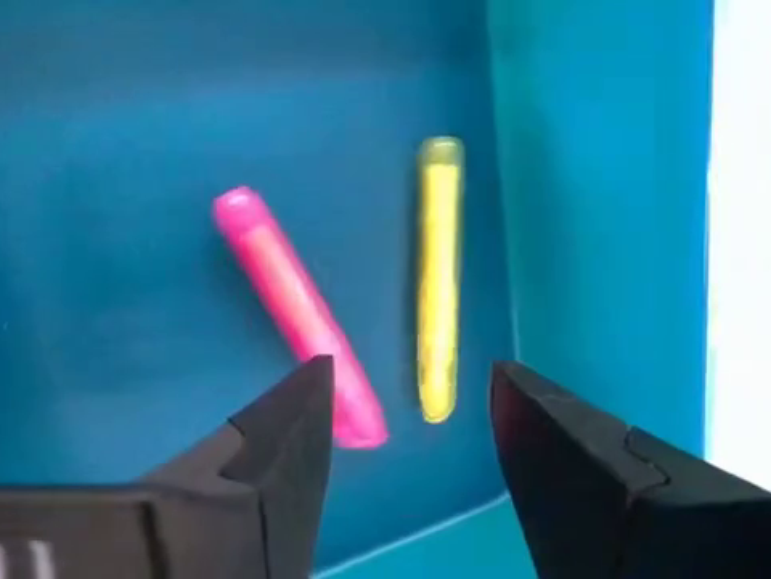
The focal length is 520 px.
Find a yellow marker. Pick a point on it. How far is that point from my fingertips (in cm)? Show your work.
Where the fingertips would meet: at (422, 385), depth ~ 11.0 cm
Yellow marker: at (440, 150), depth ~ 15.7 cm
Forward = object depth - fingertip depth = 15.7 - 11.0 = 4.7 cm
Right of the fingertips ~ 1.0 cm
Down from the fingertips ~ -6.2 cm
Distance = sqrt(forward**2 + right**2 + down**2) = sqrt(4.7**2 + 1.0**2 + (-6.2)**2) = 7.8 cm
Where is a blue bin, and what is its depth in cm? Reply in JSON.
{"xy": [69, 343], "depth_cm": 13.4}
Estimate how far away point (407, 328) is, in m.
0.17
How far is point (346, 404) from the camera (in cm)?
15.4
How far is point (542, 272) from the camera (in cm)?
16.6
